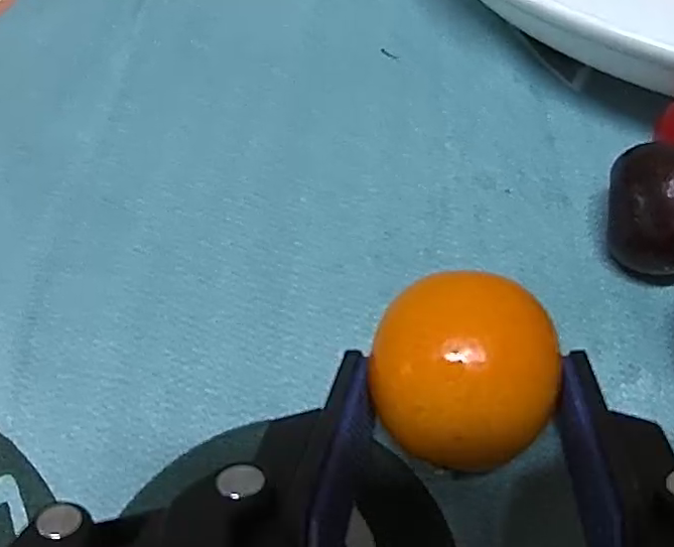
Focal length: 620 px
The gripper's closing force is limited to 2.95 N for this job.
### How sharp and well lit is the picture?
Fairly clear and adequately lit, slightly grainy

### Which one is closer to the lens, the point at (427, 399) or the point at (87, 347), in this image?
the point at (427, 399)

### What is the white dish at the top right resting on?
A blue-green cloth surface

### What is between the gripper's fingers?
A round, shiny orange fruit is between the gripper's fingers.

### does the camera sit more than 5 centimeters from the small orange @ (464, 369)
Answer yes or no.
yes

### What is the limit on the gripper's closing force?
The closing force is limited to 2.95 N.

